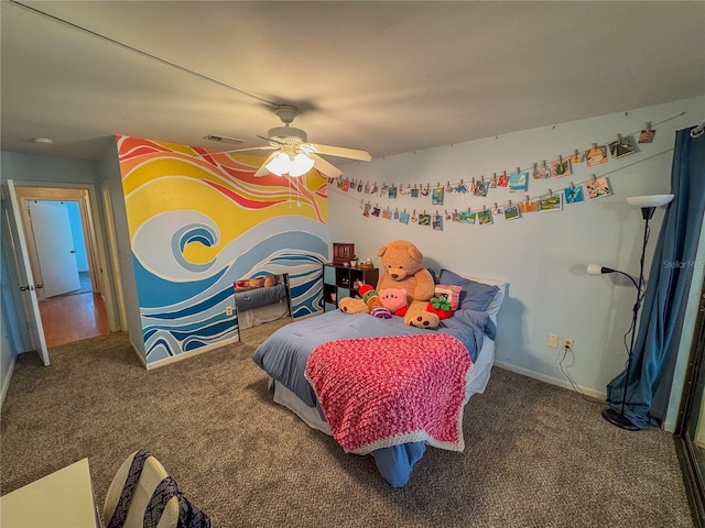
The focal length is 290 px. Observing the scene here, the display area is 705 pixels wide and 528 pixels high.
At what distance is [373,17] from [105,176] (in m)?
3.70

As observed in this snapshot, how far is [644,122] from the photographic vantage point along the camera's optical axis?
202cm

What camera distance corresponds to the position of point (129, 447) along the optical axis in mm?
1950

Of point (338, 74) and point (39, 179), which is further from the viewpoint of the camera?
point (39, 179)

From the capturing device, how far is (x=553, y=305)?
2.54m

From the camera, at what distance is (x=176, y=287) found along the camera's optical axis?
308 cm

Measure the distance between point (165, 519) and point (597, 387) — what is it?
302 cm

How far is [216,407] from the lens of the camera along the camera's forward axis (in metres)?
2.34

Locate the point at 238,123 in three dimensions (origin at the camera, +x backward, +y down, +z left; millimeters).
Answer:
(-2279, -1102, 894)

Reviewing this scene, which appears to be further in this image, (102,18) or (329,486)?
(329,486)

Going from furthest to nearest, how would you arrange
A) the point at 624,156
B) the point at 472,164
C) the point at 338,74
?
the point at 472,164 → the point at 624,156 → the point at 338,74

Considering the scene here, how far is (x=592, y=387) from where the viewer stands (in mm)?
2426

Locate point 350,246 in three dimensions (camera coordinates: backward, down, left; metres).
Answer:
(-4.01, -0.24, 0.02)

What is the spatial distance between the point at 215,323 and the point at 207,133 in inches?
81.3

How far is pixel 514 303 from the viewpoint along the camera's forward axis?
9.04 feet

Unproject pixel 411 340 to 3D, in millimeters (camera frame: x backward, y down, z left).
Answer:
(-2139, 563, -434)

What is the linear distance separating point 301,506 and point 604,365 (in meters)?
2.49

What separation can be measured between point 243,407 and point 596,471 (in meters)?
2.40

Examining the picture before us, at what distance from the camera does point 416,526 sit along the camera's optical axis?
4.69 feet

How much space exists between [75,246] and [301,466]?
889cm

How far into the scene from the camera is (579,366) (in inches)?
96.9

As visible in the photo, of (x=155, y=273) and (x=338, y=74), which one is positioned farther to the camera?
(x=155, y=273)

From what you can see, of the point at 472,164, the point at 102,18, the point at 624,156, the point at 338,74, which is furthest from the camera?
the point at 472,164
